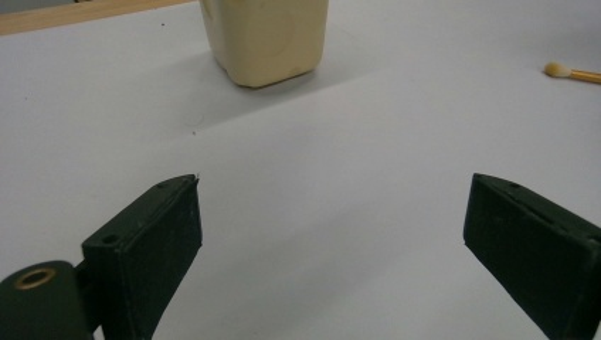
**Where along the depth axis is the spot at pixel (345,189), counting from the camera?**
19.6 cm.

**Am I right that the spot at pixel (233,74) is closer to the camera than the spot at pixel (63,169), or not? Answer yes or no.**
No.

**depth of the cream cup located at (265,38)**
21.5 cm.

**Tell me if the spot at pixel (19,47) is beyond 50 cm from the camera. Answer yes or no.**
No.

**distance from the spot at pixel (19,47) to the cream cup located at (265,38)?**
24.0 cm.

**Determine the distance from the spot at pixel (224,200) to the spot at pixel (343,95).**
13.1 cm.

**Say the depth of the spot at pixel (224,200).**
18.8 cm.

